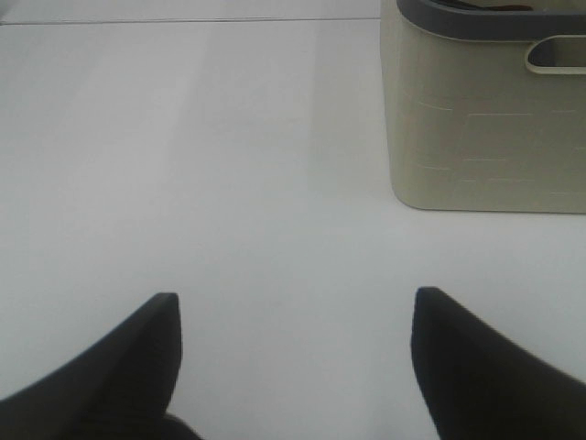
> How far is the surface at (x=304, y=54) from me, looking through this camera? Answer in a sentence.
The surface at (x=304, y=54) appears at a camera distance of 24.7 inches.
> camera to the surface at (x=371, y=348) distance pls
Answer in a sentence.
The surface at (x=371, y=348) has a depth from the camera of 14.3 inches.
> Estimate the camera's range to the surface at (x=303, y=300). Answer in a sentence.
Relative to the camera, the surface at (x=303, y=300) sits at a depth of 15.4 inches.
